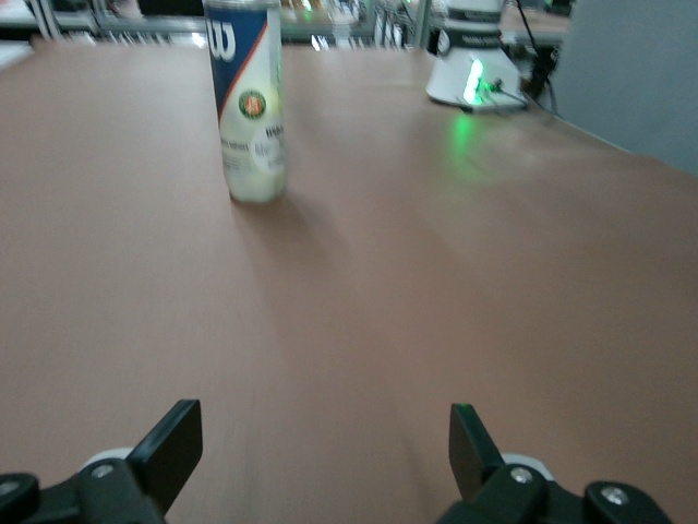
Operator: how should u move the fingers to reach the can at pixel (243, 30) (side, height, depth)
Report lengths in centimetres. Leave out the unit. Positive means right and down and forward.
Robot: [-9.2, -26.3, 25.2]
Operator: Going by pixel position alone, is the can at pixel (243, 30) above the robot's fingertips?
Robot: yes
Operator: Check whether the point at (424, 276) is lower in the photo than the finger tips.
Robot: no
